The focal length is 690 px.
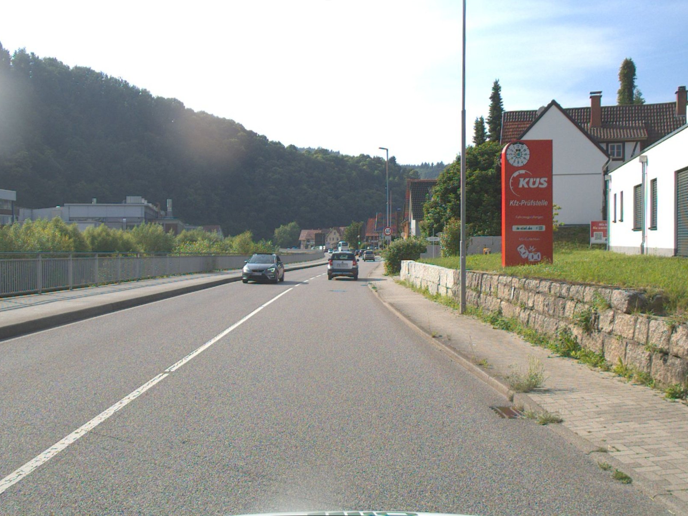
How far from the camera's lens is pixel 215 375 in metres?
8.61

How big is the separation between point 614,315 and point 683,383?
1.81m

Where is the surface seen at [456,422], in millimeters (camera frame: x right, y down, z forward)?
(1055, 1468, 6564)

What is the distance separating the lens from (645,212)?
2264 cm

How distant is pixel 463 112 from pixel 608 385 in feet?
32.5

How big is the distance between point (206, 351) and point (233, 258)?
4100 cm

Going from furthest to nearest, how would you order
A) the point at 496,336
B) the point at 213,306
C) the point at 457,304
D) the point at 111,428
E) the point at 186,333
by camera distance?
the point at 213,306 > the point at 457,304 > the point at 186,333 > the point at 496,336 > the point at 111,428

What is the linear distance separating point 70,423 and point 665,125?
49.9 m

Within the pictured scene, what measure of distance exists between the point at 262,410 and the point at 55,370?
143 inches

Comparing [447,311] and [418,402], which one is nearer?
[418,402]

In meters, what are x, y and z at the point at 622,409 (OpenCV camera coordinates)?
(2.68, 1.38, 6.75)

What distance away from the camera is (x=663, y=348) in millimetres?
7490

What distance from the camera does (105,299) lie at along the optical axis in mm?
19413

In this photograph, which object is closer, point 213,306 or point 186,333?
point 186,333

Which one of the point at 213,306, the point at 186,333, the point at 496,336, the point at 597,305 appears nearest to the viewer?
the point at 597,305

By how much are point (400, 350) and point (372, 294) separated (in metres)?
15.3

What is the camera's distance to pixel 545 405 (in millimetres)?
6912

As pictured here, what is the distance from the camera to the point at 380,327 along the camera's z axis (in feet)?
49.0

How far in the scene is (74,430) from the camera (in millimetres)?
5920

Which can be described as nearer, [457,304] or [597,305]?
[597,305]

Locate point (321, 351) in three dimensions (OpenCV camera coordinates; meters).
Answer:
(-0.37, 1.42, 11.11)

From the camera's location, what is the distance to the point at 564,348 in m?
9.95

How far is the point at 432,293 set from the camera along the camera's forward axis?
79.9ft
